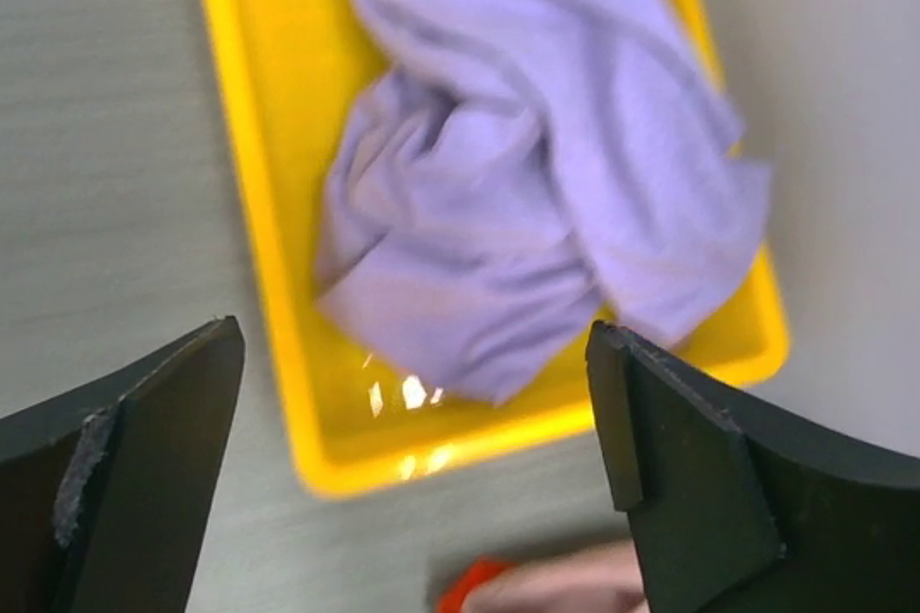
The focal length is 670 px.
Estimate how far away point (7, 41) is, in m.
0.337
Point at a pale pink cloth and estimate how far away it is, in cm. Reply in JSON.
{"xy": [570, 612], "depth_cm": 31.9}
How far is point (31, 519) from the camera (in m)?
0.073
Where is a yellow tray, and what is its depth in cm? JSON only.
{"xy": [294, 53], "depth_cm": 36.5}
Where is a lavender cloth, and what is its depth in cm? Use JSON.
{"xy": [533, 173], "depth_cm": 31.9}
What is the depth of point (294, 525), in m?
0.336
